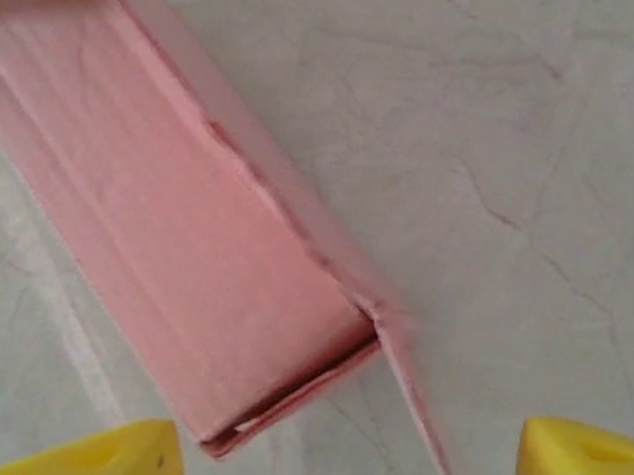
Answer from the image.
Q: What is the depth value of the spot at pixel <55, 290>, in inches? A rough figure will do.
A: About 10 inches.
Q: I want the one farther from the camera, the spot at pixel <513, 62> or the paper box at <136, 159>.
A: Looks like the spot at pixel <513, 62>.
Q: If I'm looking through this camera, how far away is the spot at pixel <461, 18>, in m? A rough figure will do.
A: Depth: 0.24 metres.
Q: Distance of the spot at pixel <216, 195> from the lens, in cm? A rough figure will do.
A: Around 13 centimetres.
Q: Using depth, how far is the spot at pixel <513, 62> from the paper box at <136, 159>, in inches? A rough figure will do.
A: Close to 6 inches.
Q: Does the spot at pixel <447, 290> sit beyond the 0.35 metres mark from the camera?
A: no
